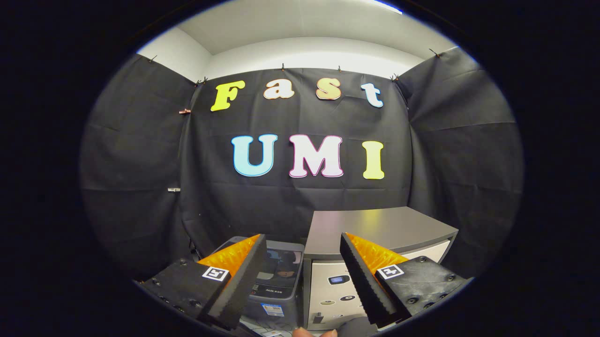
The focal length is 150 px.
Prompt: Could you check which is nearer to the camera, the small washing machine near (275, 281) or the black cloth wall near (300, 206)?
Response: The small washing machine is closest.

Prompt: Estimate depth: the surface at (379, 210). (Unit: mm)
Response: Somewhere near 511mm.

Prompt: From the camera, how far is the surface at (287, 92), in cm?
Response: Close to 99.6cm.

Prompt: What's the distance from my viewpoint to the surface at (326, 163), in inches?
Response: 38.7in from the camera.

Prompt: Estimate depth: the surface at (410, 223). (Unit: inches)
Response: Maybe 13.0in.

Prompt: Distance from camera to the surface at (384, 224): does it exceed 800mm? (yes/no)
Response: no

